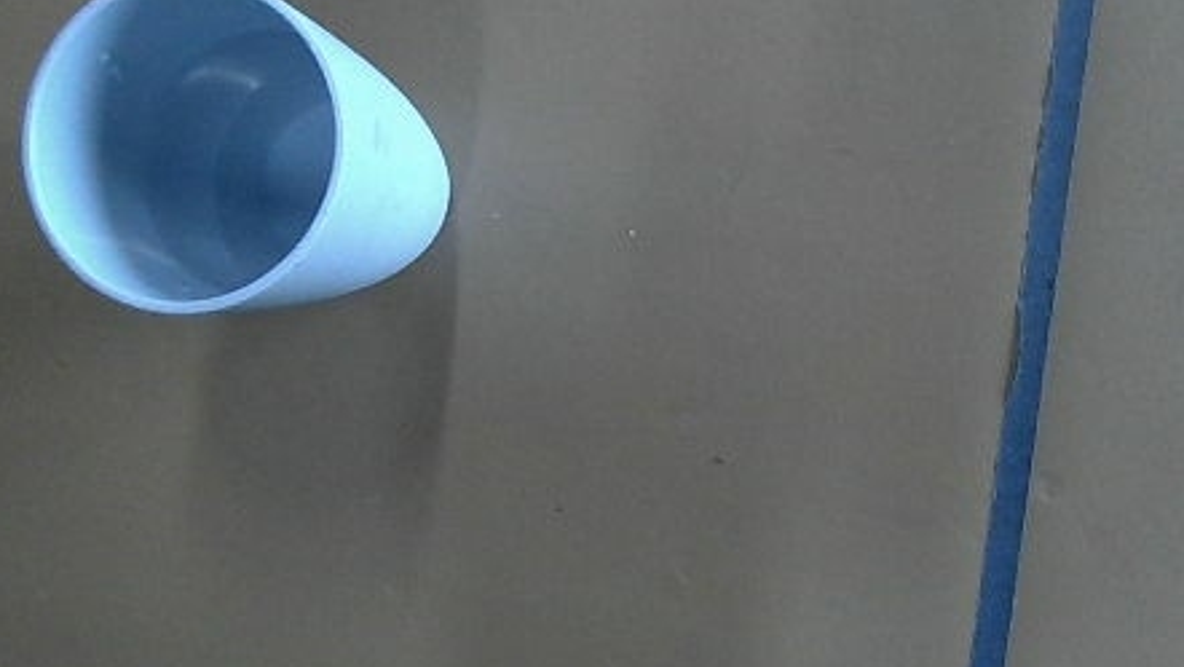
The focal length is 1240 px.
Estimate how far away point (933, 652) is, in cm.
36.5
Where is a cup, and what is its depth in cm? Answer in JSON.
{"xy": [223, 162], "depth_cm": 35.6}
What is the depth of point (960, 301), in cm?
36.8
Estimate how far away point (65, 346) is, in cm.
39.6
